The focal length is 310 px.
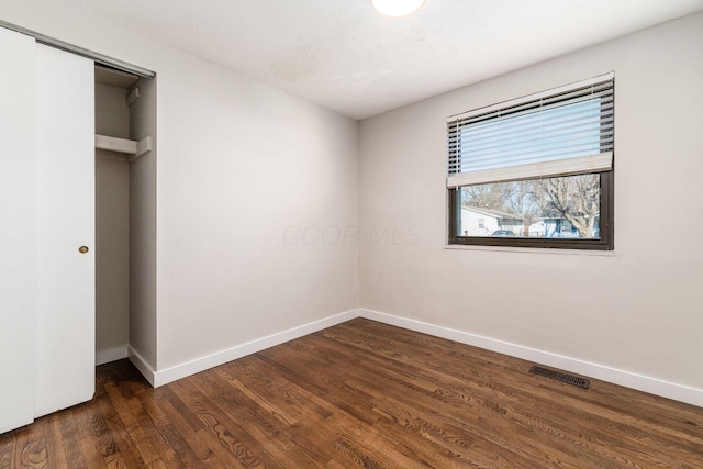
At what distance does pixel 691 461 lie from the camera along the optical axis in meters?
1.61

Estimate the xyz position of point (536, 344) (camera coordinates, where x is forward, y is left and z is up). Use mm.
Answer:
(2781, -1665, -988)

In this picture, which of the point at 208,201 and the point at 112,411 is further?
the point at 208,201

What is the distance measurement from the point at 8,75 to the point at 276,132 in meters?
1.86

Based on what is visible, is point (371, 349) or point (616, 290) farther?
point (371, 349)

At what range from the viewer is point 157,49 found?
94.3 inches

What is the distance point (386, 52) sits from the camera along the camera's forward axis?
254 cm

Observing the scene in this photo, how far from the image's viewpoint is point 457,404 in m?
2.12

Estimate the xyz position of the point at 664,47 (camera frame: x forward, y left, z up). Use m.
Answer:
(2.21, -2.23, 1.33)

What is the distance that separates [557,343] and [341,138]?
316 centimetres

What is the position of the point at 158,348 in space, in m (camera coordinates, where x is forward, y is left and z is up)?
(2.41, 1.50, -0.89)

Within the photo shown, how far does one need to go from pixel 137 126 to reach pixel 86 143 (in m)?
0.68

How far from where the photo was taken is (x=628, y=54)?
2.34m

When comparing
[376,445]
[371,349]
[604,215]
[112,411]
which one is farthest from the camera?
[371,349]

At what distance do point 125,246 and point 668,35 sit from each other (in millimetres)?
4695

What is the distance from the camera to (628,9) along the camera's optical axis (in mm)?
2045

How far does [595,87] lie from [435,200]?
162cm

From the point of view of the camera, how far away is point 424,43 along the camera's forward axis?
2406mm

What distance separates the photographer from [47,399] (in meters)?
2.00

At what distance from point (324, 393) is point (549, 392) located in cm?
165

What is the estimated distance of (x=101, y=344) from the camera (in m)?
2.82

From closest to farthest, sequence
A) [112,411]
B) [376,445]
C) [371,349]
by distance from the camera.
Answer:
[376,445] < [112,411] < [371,349]
